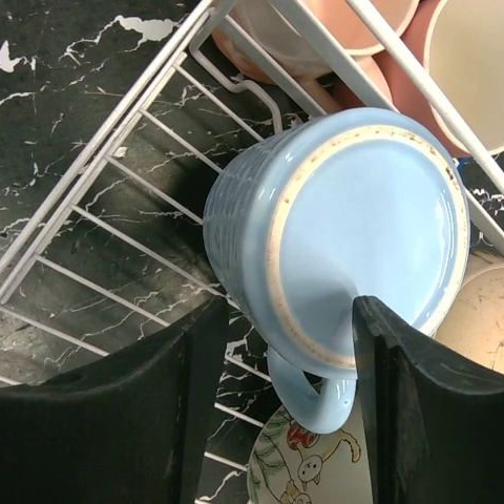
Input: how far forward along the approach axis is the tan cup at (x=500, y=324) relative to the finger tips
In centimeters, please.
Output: Roughly 1.2 cm ahead of the tips.
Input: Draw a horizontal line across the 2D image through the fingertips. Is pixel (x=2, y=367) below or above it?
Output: In the 2D image, pixel (x=2, y=367) is below the fingertips.
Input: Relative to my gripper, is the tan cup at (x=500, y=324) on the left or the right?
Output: Right, as far as I can tell.
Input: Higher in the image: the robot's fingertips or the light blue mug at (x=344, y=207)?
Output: In the image, the light blue mug at (x=344, y=207) appears higher than the robot's fingertips.
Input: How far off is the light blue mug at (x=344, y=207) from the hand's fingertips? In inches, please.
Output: The gap is 1.5 in.
